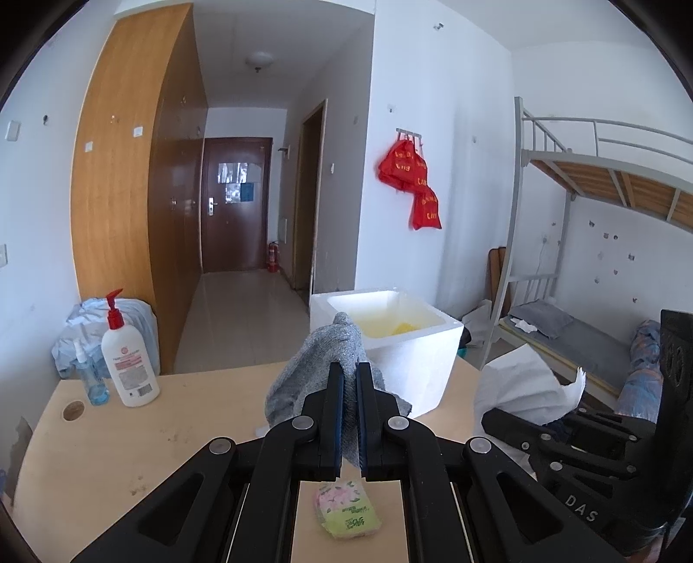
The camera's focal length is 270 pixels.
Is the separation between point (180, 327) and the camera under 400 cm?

Yes.

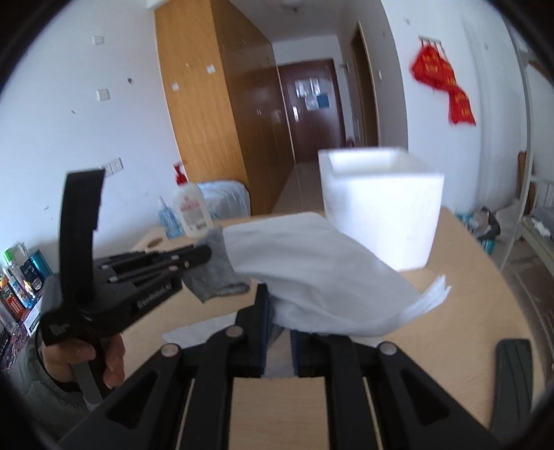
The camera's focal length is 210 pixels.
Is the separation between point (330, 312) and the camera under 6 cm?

No.

